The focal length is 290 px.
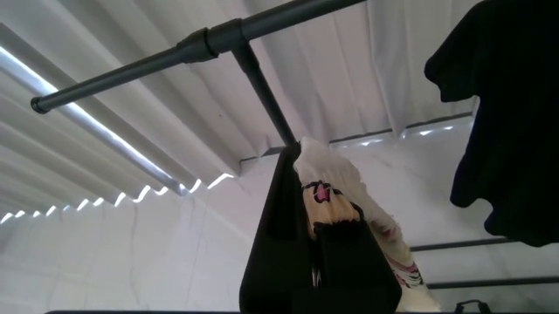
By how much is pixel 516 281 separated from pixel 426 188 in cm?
43.9

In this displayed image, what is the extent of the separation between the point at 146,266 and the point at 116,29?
1230 millimetres

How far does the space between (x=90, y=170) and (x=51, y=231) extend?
797 mm

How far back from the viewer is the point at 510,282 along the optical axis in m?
0.975

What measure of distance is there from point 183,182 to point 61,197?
0.992m

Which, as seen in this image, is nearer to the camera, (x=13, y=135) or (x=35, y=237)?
(x=13, y=135)

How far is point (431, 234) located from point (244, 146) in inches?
40.45

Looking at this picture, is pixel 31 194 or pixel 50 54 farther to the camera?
pixel 31 194

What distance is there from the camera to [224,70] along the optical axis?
1.236m

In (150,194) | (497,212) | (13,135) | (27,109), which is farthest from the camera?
(150,194)

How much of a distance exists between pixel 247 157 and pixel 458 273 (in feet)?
3.840

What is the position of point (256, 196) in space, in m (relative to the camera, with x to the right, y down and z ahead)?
(-0.118, 0.208, 1.572)

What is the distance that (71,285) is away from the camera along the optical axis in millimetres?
1698

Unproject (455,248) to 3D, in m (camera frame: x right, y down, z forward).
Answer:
(0.691, 0.346, 1.089)

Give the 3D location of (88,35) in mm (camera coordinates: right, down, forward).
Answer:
(-643, -423, 948)

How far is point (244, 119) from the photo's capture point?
1.499 m

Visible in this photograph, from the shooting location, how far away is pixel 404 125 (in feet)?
4.653

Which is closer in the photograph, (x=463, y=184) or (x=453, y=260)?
(x=463, y=184)

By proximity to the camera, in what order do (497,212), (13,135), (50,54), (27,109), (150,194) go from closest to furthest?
1. (497,212)
2. (50,54)
3. (27,109)
4. (13,135)
5. (150,194)

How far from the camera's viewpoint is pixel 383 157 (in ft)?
4.648

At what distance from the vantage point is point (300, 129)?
4.765 ft

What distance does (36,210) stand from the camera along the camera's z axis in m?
2.163

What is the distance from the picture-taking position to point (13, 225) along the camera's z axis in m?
2.220
